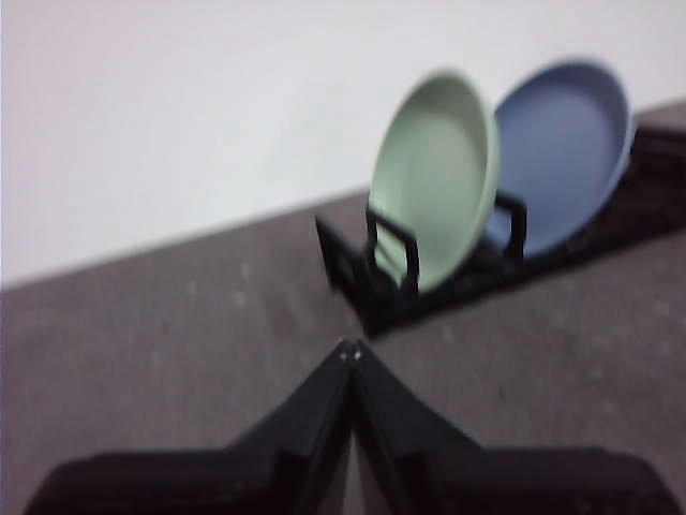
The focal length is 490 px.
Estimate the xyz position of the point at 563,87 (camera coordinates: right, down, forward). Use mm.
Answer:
(203, -164, 469)

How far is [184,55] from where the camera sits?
65.1cm

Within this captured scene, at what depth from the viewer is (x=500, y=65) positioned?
2.670 ft

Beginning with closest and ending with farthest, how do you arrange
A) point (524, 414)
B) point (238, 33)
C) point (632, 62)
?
point (524, 414), point (238, 33), point (632, 62)

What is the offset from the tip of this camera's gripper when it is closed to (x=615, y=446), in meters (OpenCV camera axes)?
(0.143, 0.075, 0.132)

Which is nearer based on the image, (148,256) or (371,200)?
(371,200)

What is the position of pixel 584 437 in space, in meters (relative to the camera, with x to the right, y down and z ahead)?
(0.131, 0.100, 0.274)

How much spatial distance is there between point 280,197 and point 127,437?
1.555 ft

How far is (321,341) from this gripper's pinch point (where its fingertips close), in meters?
0.28

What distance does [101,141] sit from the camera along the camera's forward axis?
65.2 centimetres

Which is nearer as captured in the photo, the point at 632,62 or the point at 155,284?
the point at 155,284

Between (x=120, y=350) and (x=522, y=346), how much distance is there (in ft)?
1.17

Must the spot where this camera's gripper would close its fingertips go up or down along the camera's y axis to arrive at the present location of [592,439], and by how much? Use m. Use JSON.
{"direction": "down", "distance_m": 0.074}

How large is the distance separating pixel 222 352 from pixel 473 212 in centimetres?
24.1

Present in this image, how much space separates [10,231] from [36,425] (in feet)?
1.27

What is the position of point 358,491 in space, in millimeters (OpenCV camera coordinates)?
(4, 128, 269)

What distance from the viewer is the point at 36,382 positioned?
43.2 cm

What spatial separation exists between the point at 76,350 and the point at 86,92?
34.7 centimetres

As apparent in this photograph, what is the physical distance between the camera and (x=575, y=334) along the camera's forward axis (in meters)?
0.36

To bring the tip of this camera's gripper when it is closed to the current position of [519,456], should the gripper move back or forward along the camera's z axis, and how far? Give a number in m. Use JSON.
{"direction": "back", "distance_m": 0.076}

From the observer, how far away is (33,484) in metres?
0.32

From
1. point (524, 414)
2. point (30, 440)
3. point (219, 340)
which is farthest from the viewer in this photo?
point (219, 340)

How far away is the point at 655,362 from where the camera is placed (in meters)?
0.32

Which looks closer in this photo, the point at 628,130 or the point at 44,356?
the point at 628,130

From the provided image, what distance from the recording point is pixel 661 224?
1.527 ft

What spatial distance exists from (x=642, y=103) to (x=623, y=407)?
85.4cm

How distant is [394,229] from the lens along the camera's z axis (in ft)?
1.37
